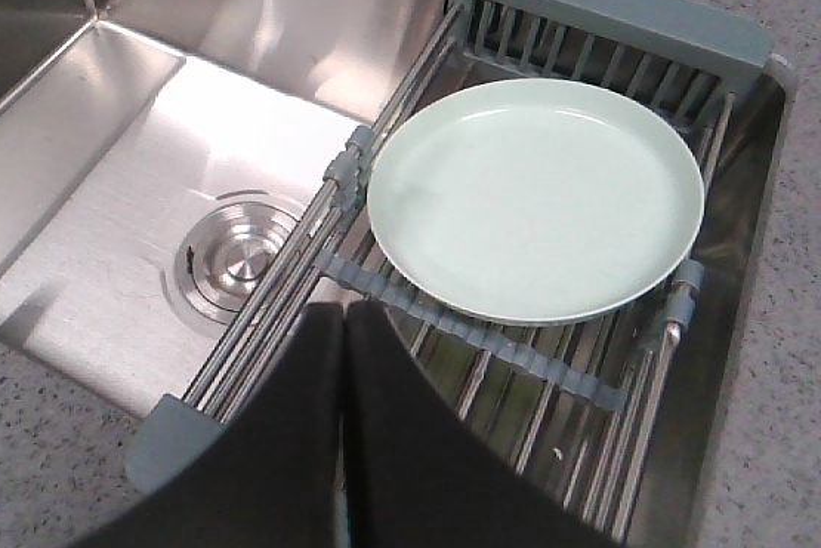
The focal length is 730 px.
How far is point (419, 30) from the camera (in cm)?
54.1
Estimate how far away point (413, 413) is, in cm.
8.3
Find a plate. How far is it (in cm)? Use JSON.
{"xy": [536, 200], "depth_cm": 43.4}
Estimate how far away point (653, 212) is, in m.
0.406
